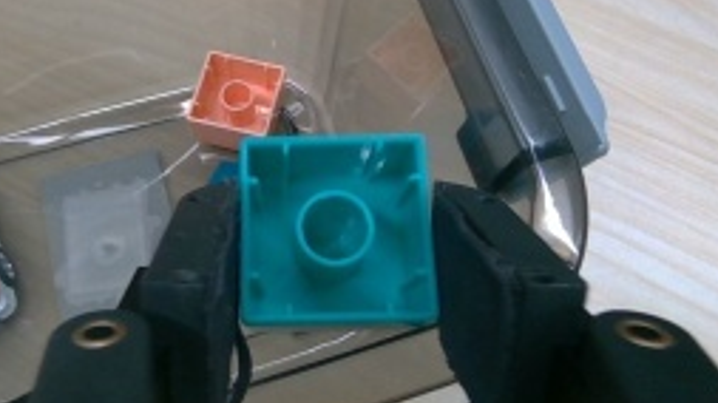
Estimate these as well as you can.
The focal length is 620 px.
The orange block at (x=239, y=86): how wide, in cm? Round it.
About 3 cm
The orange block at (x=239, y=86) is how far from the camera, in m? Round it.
About 0.24 m
